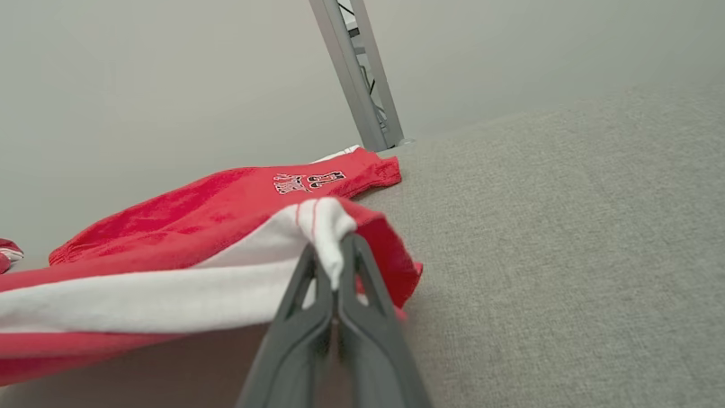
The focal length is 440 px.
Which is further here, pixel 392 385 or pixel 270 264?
pixel 270 264

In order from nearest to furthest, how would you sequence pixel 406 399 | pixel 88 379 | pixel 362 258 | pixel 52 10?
pixel 406 399, pixel 362 258, pixel 88 379, pixel 52 10

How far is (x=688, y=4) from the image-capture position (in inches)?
21.93

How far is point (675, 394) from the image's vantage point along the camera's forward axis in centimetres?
16.0

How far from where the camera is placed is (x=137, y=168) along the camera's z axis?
733 millimetres

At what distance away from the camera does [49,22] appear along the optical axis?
0.592 metres

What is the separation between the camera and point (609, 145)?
0.300m

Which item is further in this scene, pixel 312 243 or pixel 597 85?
pixel 597 85

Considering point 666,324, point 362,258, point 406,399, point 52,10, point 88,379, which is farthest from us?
point 52,10

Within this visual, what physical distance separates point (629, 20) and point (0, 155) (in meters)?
1.005

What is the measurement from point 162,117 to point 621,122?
0.620 meters

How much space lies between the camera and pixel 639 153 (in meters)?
0.281

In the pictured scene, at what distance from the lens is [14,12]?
582 mm

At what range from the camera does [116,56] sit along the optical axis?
62.2 centimetres

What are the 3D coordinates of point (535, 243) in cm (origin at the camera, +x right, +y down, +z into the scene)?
(8.9, 2.0, 24.0)

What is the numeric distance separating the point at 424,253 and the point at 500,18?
0.449 m

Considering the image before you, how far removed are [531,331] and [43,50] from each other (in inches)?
29.60

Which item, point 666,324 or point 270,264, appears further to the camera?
point 666,324

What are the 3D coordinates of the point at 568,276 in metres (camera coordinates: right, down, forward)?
(0.095, 0.033, 0.217)

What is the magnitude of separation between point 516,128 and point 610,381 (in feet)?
0.774

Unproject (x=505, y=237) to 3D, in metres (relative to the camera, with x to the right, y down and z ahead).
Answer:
(0.077, 0.018, 0.250)

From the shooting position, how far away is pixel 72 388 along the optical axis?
25.7 centimetres
